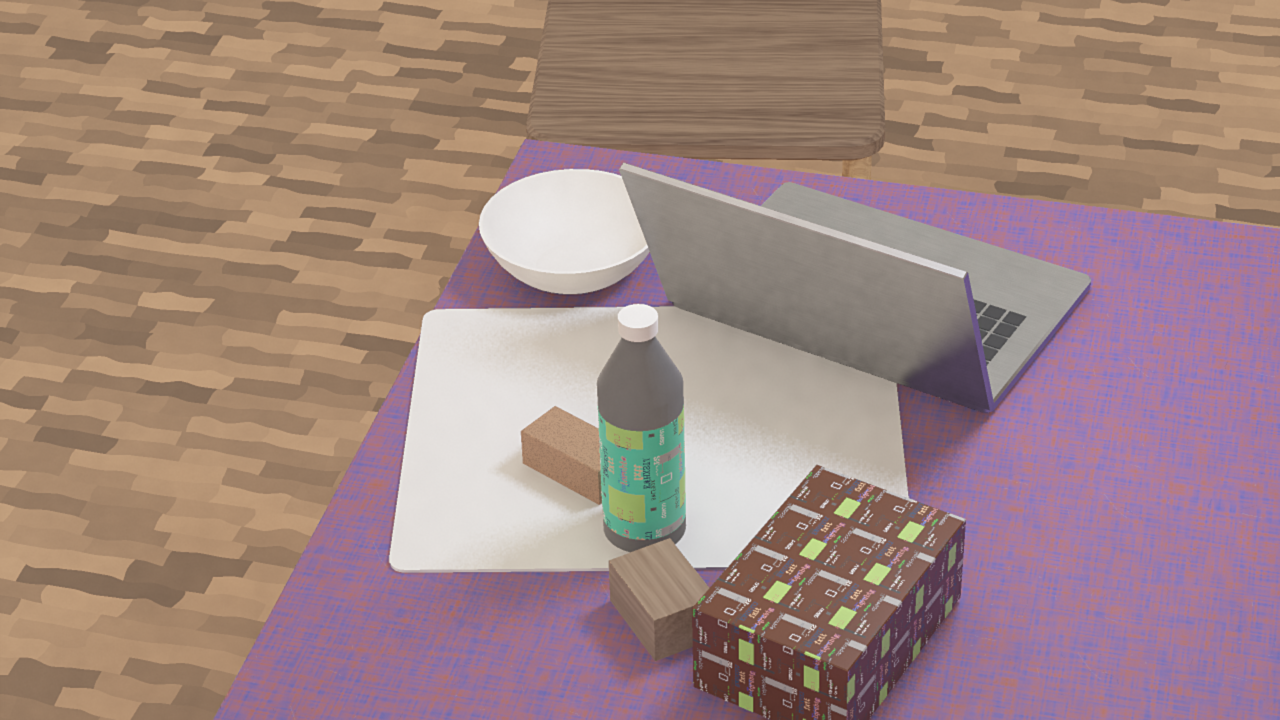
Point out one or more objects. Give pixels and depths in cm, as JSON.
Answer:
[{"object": "box", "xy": [564, 451], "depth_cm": 203.1}, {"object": "laptop", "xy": [856, 284], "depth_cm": 204.0}]

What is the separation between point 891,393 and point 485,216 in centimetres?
41.4

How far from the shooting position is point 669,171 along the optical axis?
7.950 feet

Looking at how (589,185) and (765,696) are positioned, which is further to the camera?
(589,185)

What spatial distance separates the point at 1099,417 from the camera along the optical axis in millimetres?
2110

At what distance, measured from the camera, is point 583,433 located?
204.8 cm

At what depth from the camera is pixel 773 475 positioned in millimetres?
2056

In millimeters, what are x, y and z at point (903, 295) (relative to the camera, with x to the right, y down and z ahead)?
(212, -52, 2015)

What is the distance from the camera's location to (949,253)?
89.66 inches

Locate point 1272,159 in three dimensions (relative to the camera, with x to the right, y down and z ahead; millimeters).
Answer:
(958, -304, 3804)

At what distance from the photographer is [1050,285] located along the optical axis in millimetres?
2235

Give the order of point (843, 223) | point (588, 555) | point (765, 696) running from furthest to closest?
point (843, 223)
point (588, 555)
point (765, 696)

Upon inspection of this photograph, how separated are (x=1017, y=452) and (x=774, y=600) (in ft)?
1.14

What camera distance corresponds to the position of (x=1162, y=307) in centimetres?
222.9

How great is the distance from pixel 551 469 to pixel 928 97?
6.731 feet

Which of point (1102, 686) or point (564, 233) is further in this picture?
point (564, 233)

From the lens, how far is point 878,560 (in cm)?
185.1

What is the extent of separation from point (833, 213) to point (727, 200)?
0.31m
